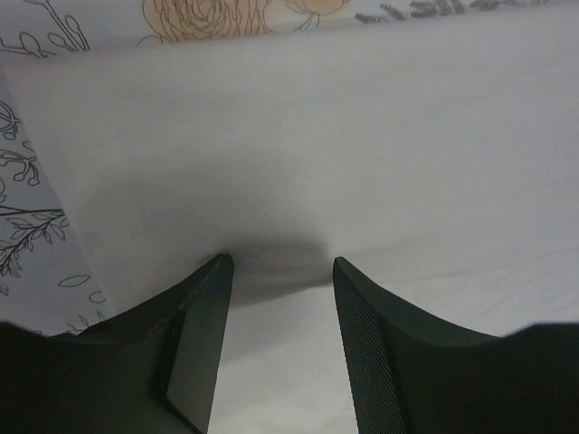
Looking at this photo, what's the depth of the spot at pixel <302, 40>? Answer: about 0.125 m
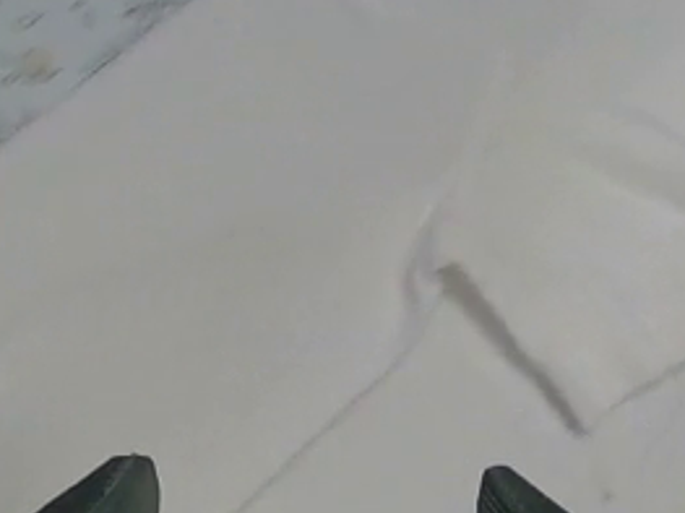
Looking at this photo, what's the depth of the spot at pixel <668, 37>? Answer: about 0.418 m
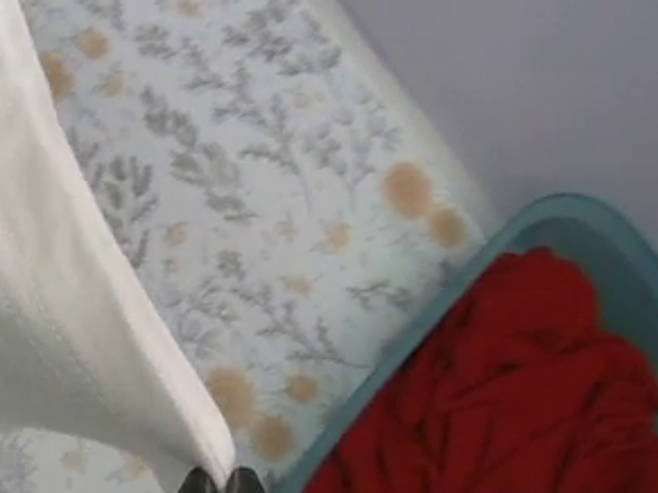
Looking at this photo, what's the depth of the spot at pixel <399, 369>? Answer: about 0.591 m
